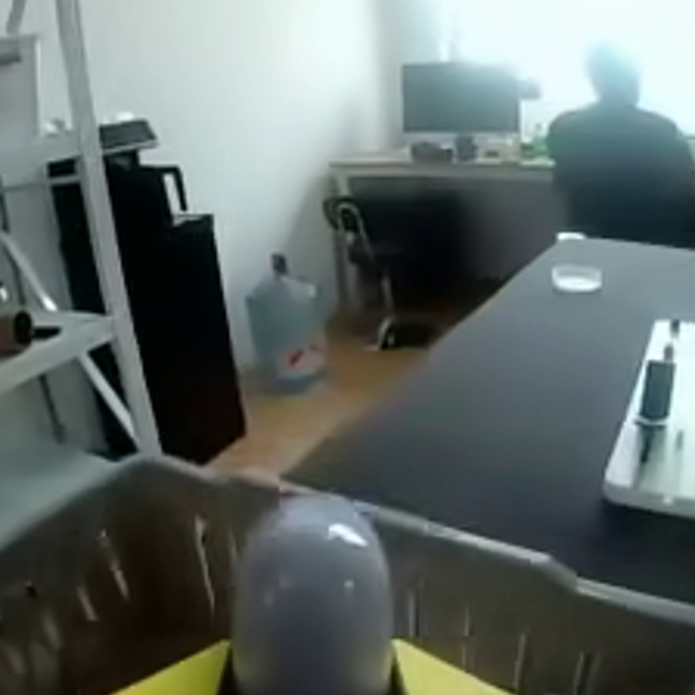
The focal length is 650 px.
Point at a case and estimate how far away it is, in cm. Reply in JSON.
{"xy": [311, 622], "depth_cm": 9.1}
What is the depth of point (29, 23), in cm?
147.9
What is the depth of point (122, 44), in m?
1.807
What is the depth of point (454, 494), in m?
0.362
